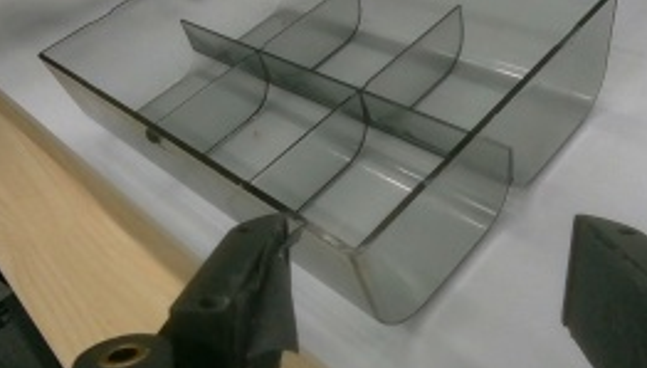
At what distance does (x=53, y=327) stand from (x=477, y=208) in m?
0.170

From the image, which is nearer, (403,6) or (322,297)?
(322,297)

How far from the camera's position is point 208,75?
0.889 ft

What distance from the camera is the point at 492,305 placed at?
15.0 centimetres

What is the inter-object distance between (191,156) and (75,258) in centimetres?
11.3

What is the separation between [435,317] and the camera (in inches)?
6.02

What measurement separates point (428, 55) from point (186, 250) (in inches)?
4.63

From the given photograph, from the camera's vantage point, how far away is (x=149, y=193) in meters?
0.225

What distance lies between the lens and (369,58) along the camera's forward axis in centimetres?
24.4

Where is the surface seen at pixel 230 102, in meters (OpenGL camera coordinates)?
(-0.037, 0.033, -0.229)

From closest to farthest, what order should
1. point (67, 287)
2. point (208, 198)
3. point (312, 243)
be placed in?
1. point (312, 243)
2. point (208, 198)
3. point (67, 287)

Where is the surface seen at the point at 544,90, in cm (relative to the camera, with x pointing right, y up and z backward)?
(6.4, 2.7, -15.1)

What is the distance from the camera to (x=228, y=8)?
276 millimetres

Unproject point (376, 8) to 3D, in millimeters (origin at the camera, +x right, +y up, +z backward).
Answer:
(25, 80, -250)

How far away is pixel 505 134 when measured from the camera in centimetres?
14.4

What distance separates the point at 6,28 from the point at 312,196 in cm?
30.4

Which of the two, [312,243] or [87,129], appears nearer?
[312,243]

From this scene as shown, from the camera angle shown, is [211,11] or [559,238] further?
[211,11]

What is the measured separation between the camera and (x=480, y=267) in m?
0.160

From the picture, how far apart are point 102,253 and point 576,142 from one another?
196 mm

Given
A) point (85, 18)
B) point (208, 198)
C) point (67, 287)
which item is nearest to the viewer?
point (208, 198)

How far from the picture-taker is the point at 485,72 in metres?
0.214

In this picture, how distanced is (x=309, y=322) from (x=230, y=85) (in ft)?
0.357
